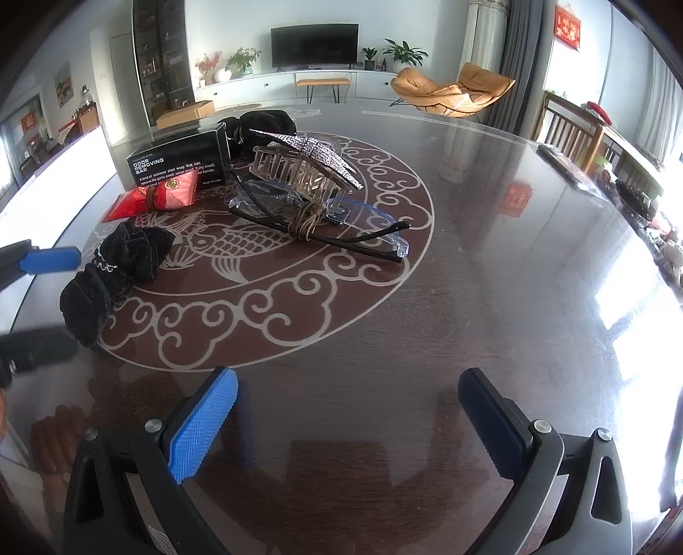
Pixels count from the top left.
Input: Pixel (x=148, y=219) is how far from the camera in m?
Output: Approximately 0.180 m.
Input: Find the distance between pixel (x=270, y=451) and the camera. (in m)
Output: 0.088 m, roughly.
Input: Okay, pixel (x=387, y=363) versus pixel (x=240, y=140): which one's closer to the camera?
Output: Pixel (x=387, y=363) sits closer.
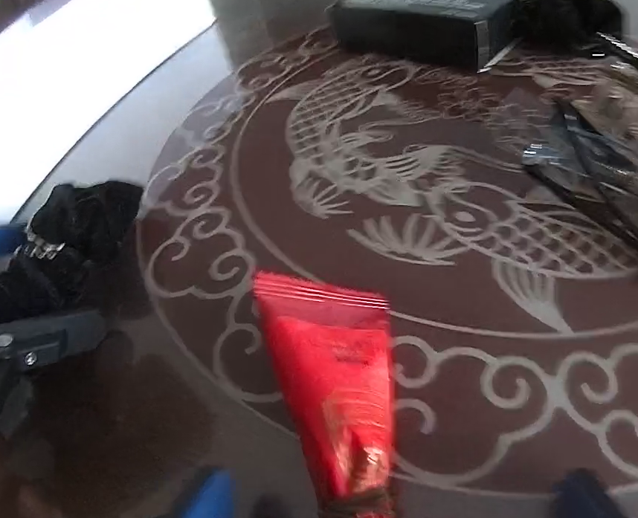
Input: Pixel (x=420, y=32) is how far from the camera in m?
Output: Approximately 0.218 m.
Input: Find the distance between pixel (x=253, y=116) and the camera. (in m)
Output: 0.246 m, roughly.
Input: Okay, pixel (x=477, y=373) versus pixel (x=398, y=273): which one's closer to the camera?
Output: Pixel (x=477, y=373) sits closer.
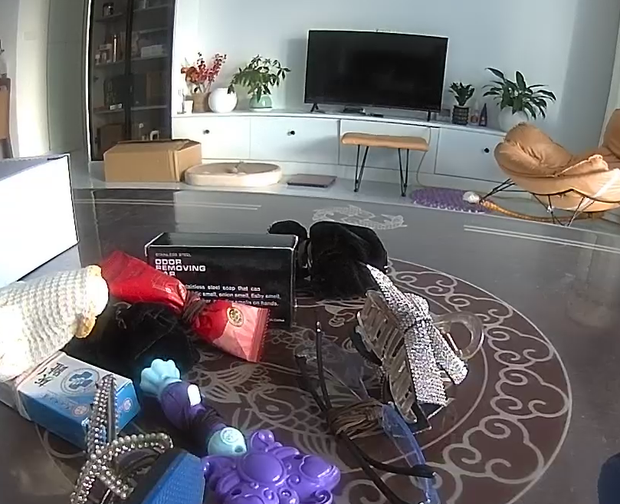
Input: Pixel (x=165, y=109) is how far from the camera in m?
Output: Approximately 3.565 m.
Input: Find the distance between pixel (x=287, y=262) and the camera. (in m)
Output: 0.304 m, roughly.
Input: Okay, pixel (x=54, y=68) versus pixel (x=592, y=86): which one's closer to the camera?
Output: Pixel (x=592, y=86) sits closer.
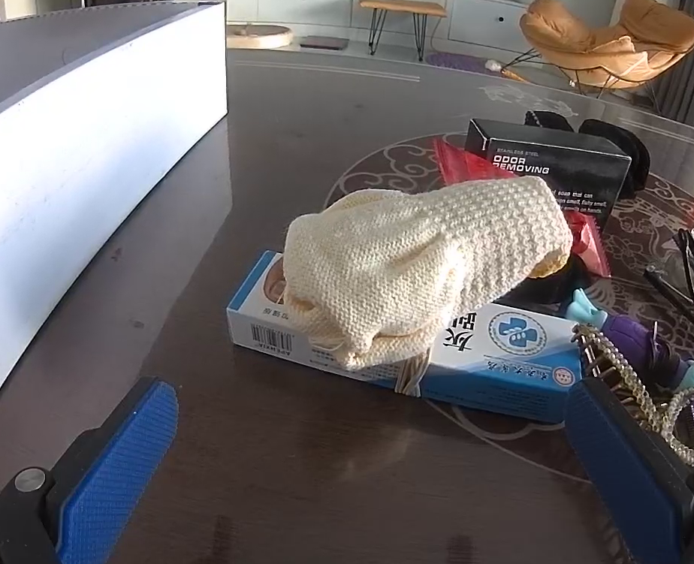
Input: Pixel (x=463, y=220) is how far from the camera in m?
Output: Approximately 0.161 m.
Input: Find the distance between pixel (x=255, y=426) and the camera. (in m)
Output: 0.179 m, roughly.
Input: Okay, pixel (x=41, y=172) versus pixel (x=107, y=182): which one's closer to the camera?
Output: Pixel (x=41, y=172) sits closer.
